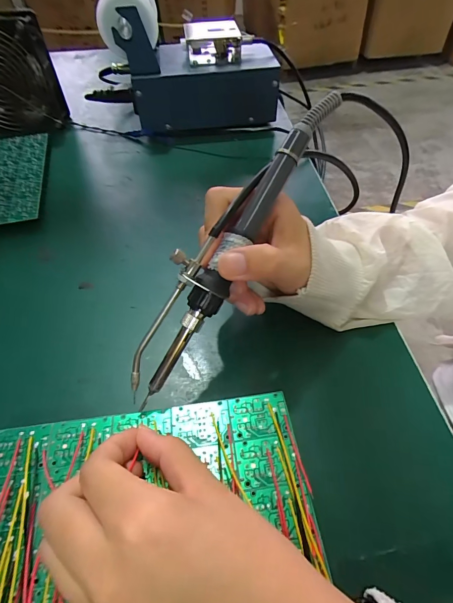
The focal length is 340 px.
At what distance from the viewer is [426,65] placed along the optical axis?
210.5cm

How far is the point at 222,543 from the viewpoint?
0.124 m

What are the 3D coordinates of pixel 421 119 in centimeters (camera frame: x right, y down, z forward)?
(104.5, -97.6, 182.1)

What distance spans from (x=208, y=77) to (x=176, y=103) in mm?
48

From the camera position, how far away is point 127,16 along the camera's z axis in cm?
35.0

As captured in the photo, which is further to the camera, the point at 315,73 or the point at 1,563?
the point at 315,73

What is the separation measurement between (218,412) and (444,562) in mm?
137

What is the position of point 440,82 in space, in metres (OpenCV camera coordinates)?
(1.279, -1.308, 2.032)

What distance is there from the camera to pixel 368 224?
26.3cm

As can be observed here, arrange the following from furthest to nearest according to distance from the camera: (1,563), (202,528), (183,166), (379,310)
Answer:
1. (183,166)
2. (379,310)
3. (1,563)
4. (202,528)

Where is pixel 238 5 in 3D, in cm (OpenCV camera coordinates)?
(6.8, -166.8, 191.2)

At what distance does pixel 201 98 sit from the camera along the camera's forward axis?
16.34 inches

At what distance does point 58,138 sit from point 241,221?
1.251 ft

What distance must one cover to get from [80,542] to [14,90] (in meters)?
0.506

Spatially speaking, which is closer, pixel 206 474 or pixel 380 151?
pixel 206 474

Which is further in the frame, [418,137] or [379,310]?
[418,137]

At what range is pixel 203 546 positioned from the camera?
0.396ft

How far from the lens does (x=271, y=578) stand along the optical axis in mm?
123

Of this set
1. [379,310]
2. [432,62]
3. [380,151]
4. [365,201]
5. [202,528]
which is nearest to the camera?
[202,528]

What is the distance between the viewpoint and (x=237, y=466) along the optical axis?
0.618ft

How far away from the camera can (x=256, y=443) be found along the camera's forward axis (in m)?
0.195

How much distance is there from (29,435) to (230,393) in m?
0.123

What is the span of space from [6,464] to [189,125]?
0.407m
